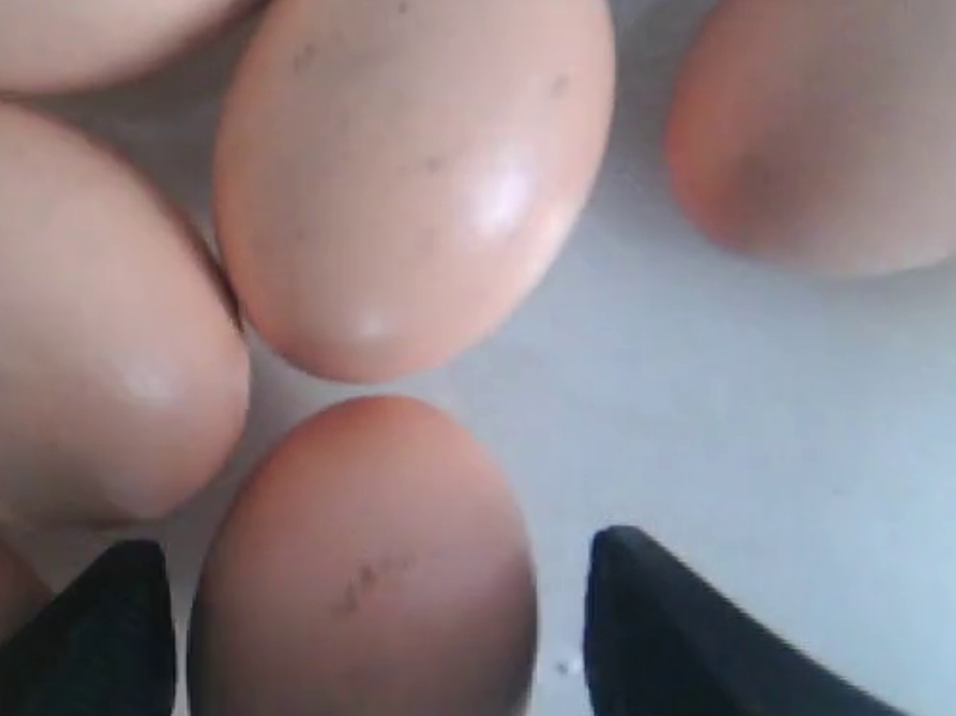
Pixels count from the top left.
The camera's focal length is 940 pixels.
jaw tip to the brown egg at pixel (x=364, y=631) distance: 2.2 centimeters.
